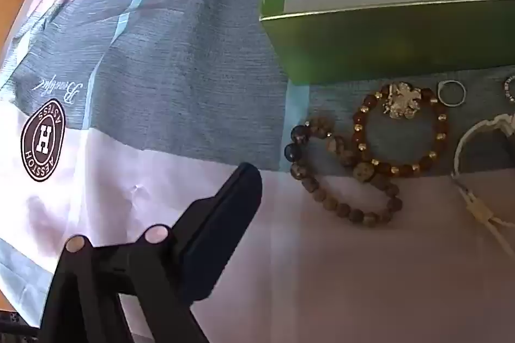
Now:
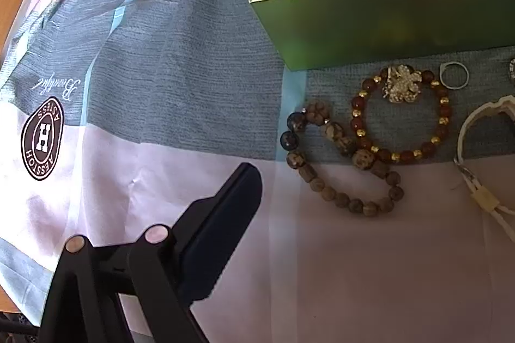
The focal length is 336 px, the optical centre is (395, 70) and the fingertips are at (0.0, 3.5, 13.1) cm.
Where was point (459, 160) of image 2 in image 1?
[455, 174]
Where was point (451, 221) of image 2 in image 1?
[447, 232]
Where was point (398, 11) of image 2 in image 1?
[400, 31]
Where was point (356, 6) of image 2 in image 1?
[361, 27]
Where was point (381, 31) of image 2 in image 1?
[383, 50]
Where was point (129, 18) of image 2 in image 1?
[134, 25]
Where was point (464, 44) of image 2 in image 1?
[462, 64]
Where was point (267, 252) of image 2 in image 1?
[269, 260]
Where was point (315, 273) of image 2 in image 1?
[316, 279]
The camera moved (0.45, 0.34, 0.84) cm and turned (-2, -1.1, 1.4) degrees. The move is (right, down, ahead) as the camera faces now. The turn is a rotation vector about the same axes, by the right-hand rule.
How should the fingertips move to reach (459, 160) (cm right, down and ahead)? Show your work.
Match in image 1: (455, 174)
Lens distortion: small
Without the rotation = (455, 174) rotated by (2, 1.1, -1.4) degrees = (463, 160)
Disparity in x = 463 - 459 = 4 px, too small to triangulate
Estimated depth: about 17.2 cm
Right of the camera: about 3.4 cm
Down from the camera: about 4.8 cm
Offset = (right, down, depth) - fingertips = (3.4, 4.8, 17.2) - (0.0, 3.5, 13.1) = (3.4, 1.3, 4.1) cm
Is that point where the fingertips would close? no
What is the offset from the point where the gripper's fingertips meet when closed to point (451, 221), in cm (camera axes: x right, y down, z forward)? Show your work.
Match in image 1: (447, 232)
Lens distortion: too large to triangulate
Estimated depth: about 16.2 cm
Right of the camera: about 2.9 cm
Down from the camera: about 7.9 cm
Offset = (right, down, depth) - fingertips = (2.9, 7.9, 16.2) - (0.0, 3.5, 13.1) = (2.9, 4.4, 3.1) cm
Is that point where the fingertips would close? no
